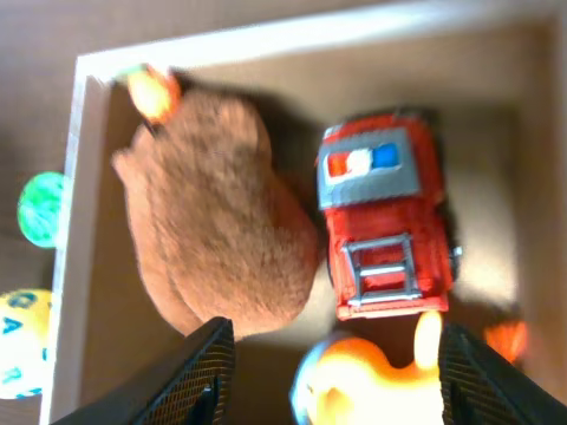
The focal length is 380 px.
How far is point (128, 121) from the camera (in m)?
0.17
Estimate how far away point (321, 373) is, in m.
0.17
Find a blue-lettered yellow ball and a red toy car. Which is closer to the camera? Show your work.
Blue-lettered yellow ball: pixel (2, 371), depth ≈ 21.2 cm
Red toy car: pixel (380, 194), depth ≈ 14.3 cm
Compare the depths: 14.3 < 21.2
Closer: red toy car
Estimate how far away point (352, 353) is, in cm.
16.7
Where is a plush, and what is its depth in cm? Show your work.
Location: (223, 231)
Opposite edges: (163, 123), (266, 331)
Span in the image = √((266 - 163)² + (331 - 123)²) = 232 px
Physical span ≈ 9.4 cm
Distance = focal length × physical span / span in the image = 380 × 9.4 / 232 = 15.4 cm
